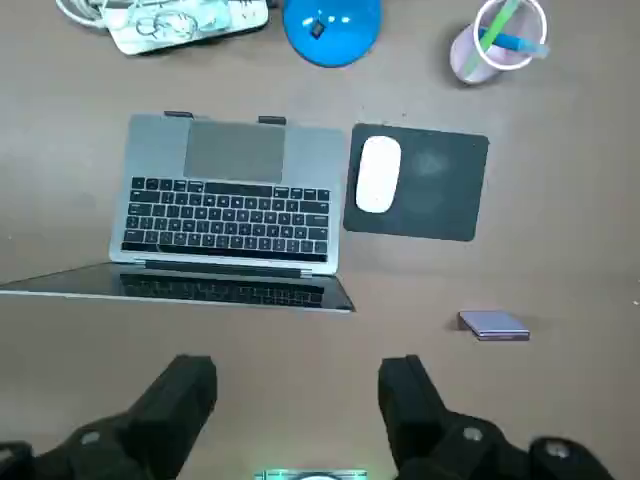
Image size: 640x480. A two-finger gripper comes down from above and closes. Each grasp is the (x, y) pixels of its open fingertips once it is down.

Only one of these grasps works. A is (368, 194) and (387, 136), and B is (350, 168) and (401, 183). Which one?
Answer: B

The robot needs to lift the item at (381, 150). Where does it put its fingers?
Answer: [[351, 171], [401, 178]]

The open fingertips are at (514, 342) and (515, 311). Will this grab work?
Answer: Yes

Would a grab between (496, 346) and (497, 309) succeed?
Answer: Yes

